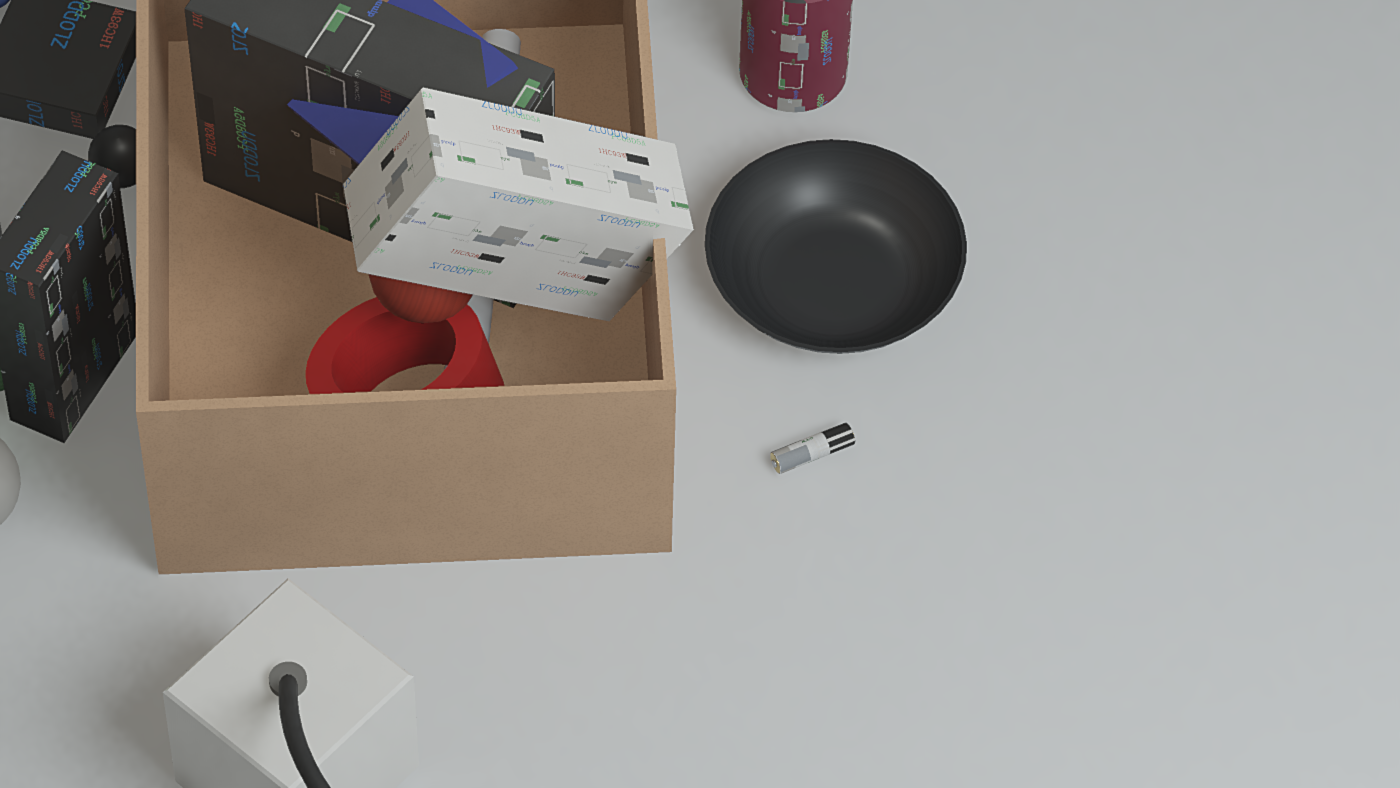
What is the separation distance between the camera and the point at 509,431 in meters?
2.683

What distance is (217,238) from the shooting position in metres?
2.917

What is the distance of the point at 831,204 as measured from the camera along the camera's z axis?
2.934 m

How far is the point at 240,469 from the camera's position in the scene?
2.698 meters

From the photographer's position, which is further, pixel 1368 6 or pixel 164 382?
pixel 1368 6

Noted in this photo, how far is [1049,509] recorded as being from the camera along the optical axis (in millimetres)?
2822

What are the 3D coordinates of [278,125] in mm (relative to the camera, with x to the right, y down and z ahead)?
(-252, -160, 2852)

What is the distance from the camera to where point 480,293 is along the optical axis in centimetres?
273.2

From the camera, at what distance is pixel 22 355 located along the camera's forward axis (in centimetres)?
277.2

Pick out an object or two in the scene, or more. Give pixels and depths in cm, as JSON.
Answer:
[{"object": "bowl", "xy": [835, 246], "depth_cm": 292.2}, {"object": "battery", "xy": [812, 448], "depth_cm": 282.7}]

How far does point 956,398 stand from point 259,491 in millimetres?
434

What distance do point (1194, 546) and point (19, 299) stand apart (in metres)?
0.700

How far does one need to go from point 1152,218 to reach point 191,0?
0.607 metres

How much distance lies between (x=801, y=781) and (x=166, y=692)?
0.368 m

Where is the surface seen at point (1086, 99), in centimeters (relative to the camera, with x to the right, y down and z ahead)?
(24.3, -18.5, 299.4)

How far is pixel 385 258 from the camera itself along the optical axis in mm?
2687

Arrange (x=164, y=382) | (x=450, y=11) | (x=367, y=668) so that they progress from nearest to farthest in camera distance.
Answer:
(x=367, y=668) < (x=164, y=382) < (x=450, y=11)

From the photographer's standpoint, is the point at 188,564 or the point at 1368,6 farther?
the point at 1368,6
